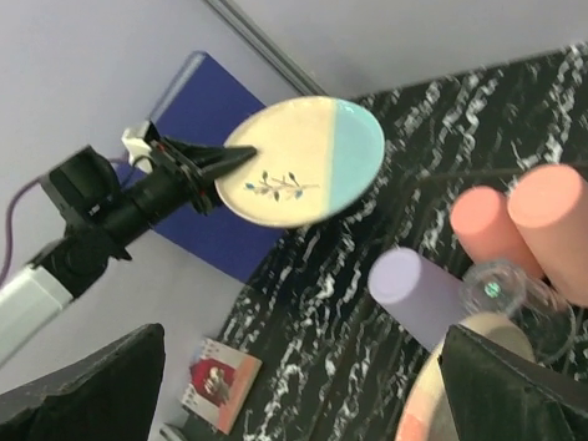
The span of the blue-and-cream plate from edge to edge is 203 millimetres.
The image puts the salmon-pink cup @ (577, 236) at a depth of 391 millimetres.
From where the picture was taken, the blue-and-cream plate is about 599 millimetres away.
